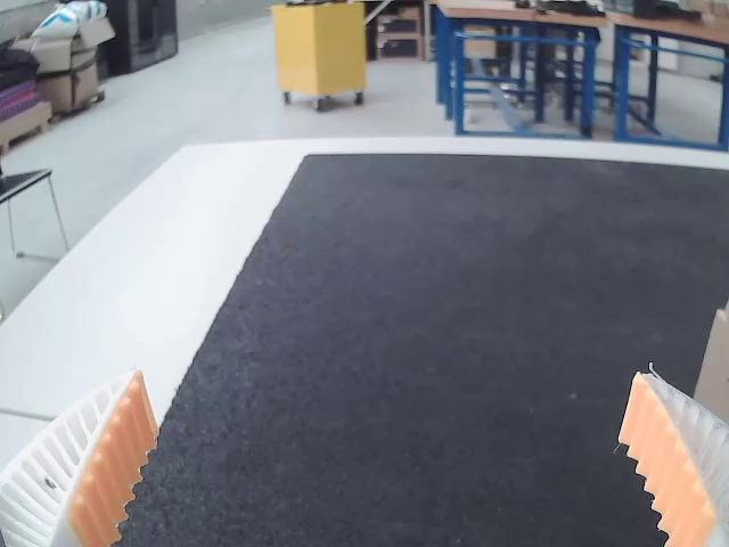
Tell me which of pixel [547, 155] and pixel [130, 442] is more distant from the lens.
Between pixel [547, 155] and pixel [130, 442], the one lying at greater depth is pixel [547, 155].

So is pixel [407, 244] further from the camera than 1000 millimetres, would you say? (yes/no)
No.

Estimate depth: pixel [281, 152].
In camera coordinates, pixel [281, 152] has a depth of 1033 millimetres.

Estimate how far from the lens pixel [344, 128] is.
The distance from the camera to pixel [344, 128] is 4038 millimetres.

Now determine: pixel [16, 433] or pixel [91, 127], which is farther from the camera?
Comparing pixel [16, 433] with pixel [91, 127], the object at greater depth is pixel [91, 127].

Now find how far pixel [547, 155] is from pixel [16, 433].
In the real scene, pixel [16, 433] and pixel [547, 155] are separated by 883 millimetres, point to point.

